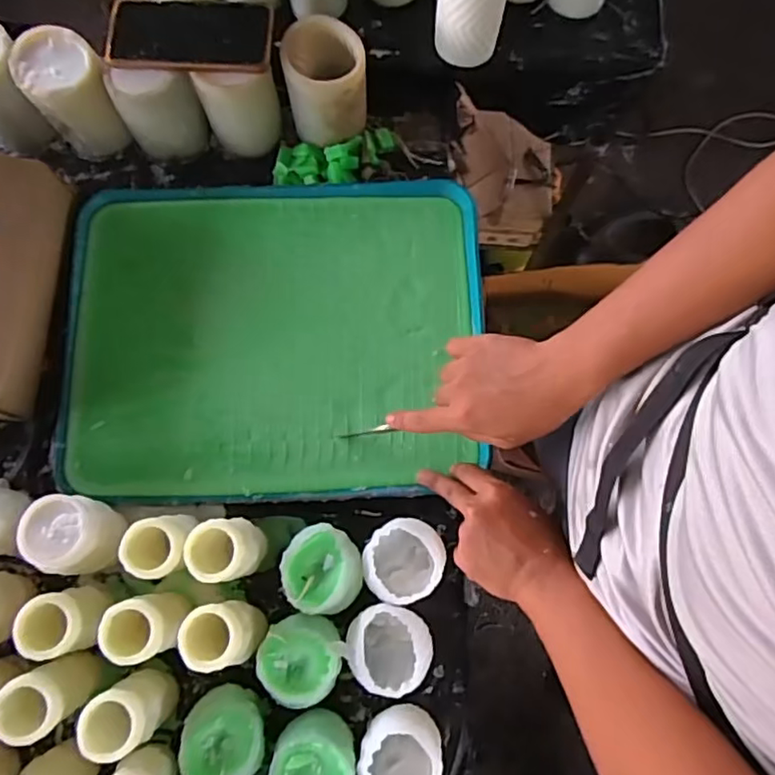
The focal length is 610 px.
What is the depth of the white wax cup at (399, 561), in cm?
57.6
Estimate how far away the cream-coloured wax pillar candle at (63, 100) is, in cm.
65.8
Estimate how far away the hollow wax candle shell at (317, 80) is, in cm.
65.3
